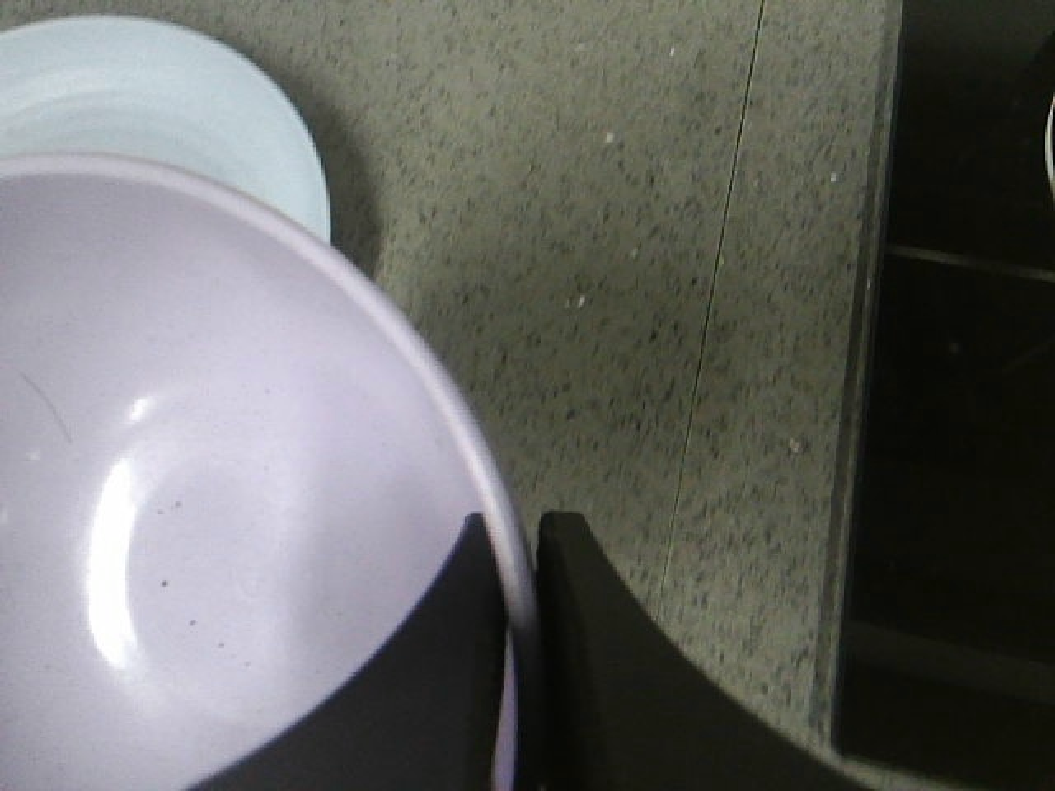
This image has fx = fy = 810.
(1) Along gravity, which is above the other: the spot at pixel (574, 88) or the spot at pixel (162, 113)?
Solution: The spot at pixel (162, 113)
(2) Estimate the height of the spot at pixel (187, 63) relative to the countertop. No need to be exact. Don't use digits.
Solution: Three centimetres
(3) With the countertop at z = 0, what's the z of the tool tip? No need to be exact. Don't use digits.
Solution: Seventeen centimetres
